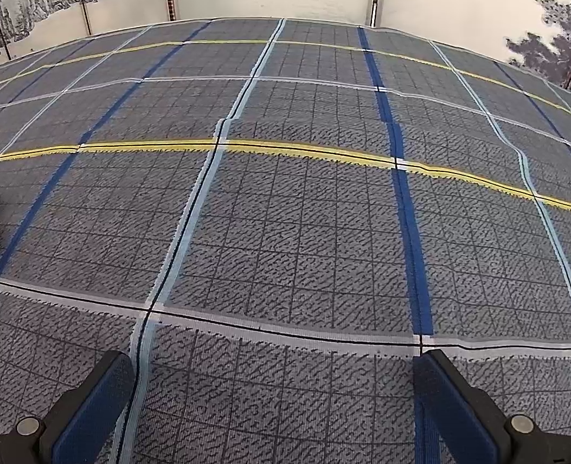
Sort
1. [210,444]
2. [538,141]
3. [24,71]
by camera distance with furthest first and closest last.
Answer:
[24,71] → [538,141] → [210,444]

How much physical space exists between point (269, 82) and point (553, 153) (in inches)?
10.19

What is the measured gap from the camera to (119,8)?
2.488 ft

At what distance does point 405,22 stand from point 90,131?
0.723 metres

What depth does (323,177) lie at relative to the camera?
0.176 metres

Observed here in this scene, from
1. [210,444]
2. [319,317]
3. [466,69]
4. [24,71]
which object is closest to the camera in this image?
[210,444]

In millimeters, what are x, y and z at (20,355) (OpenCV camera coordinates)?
(-115, 51, 104)

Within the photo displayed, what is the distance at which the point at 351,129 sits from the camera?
209 mm

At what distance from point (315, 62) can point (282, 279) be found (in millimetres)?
239

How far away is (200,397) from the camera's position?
4.02 inches

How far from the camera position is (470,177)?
18.4cm

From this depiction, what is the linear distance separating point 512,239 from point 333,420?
5.33 inches

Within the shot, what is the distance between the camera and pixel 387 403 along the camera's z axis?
102 mm

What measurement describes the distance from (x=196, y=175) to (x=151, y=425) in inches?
5.00

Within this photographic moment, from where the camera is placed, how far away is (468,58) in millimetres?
363

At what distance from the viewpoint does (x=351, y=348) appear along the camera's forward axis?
0.379 feet

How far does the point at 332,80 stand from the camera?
0.855 feet

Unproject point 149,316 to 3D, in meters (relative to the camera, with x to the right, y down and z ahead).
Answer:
(-0.054, 0.033, 0.122)

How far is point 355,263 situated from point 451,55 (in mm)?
385

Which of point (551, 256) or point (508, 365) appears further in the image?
point (551, 256)

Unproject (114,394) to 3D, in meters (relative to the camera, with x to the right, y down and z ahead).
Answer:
(-0.053, 0.050, 0.085)

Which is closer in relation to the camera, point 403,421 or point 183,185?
point 403,421
